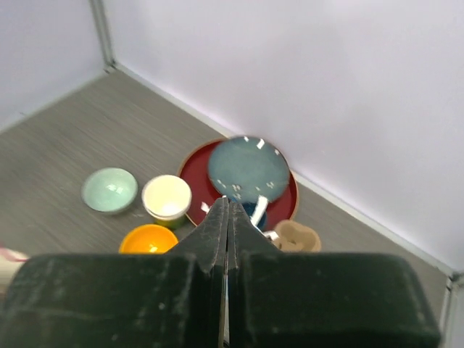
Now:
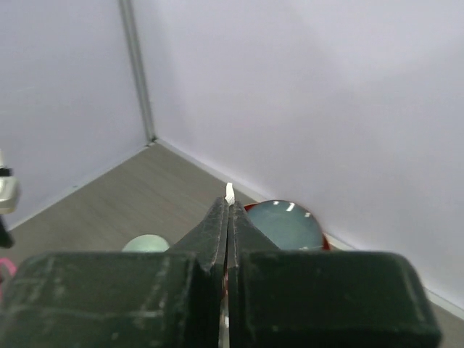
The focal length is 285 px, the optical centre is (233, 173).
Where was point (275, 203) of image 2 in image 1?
[246, 140]
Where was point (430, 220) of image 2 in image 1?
[389, 160]
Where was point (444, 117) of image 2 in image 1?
[423, 57]
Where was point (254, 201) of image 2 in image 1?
[222, 136]
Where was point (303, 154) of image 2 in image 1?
[276, 89]
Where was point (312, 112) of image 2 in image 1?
[290, 43]
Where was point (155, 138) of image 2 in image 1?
[114, 62]
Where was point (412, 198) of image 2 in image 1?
[377, 139]
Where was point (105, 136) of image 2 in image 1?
[54, 56]
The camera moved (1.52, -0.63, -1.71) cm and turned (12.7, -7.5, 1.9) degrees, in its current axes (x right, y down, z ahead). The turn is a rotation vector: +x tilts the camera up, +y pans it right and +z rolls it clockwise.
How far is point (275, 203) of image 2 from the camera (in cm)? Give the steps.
Same point in image 1: (246, 140)
Lens distortion: small
With the camera's turn undone = (246, 140) rotated by (-12.7, 7.5, -1.9) degrees = (284, 202)
Shift in x = 284 - 275 = 9 px, too small to triangulate
Estimated depth ≈ 78.9 cm
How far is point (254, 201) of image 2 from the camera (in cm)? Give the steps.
Same point in image 1: (222, 136)
Lens distortion: small
With the camera's turn undone = (222, 136) rotated by (-12.7, 7.5, -1.9) degrees = (259, 199)
Shift in x = 259 - 254 = 5 px, too small to triangulate
Estimated depth ≈ 84.1 cm
